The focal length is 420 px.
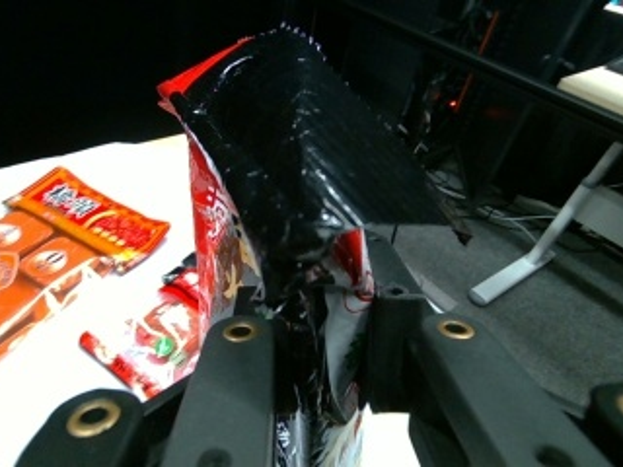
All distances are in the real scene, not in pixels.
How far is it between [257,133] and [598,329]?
1778mm

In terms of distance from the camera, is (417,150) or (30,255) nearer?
(30,255)

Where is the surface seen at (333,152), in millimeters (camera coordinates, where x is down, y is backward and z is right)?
(-14, -72, 4)

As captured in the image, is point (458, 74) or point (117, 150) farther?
point (458, 74)

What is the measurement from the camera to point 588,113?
2.924 feet

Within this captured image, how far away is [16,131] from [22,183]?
0.673 metres

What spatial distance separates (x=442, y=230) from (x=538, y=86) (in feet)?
2.935

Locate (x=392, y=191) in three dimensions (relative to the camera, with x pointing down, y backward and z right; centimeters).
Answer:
(-0.7, -7.0, 1.3)

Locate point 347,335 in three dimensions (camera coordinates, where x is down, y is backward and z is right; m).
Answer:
(0.019, -0.080, 0.007)

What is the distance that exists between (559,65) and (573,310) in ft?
2.755

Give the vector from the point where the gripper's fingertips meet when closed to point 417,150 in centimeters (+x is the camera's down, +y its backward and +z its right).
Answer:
(-38.1, -182.9, 47.4)

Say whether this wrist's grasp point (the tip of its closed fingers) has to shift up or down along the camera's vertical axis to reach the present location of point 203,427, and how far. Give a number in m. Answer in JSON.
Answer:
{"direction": "down", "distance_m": 0.017}

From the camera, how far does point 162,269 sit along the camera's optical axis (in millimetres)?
459

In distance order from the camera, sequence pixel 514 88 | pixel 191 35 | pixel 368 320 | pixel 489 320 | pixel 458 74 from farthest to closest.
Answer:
pixel 458 74
pixel 489 320
pixel 191 35
pixel 514 88
pixel 368 320

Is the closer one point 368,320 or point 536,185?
point 368,320

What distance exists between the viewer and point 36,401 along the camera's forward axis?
0.328 meters

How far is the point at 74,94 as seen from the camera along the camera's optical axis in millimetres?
1102

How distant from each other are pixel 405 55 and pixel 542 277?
97.9cm

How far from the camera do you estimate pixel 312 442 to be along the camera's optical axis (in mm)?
86

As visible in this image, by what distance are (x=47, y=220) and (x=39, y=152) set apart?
80.5cm

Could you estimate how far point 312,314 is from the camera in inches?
3.04

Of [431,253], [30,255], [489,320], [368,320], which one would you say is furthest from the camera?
[431,253]

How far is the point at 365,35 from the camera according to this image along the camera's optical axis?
149.5cm

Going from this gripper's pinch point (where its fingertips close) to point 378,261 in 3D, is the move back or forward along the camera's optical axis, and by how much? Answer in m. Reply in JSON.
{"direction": "back", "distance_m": 0.022}

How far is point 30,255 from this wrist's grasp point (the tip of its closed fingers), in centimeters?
41.6

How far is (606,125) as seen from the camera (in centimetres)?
87.9

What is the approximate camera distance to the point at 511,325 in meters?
1.439
